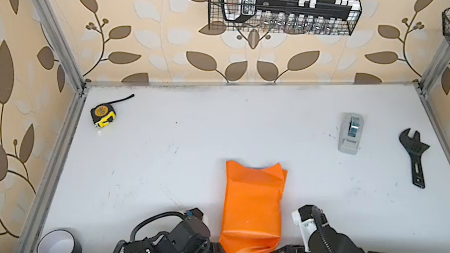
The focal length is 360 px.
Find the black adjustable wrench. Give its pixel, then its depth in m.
(414, 144), 1.058 m
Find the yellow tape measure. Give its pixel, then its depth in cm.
(102, 114), 110.3 cm
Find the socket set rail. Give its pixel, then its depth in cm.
(242, 2), 86.1 cm
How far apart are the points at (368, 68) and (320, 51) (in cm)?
17.7
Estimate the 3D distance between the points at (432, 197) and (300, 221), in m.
0.446
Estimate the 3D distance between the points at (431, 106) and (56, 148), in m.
1.229
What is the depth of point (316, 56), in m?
1.173
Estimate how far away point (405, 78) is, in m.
1.244
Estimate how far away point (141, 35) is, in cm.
111.7
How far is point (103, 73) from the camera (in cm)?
124.3
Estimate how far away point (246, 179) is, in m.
0.930
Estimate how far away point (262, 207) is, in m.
0.873
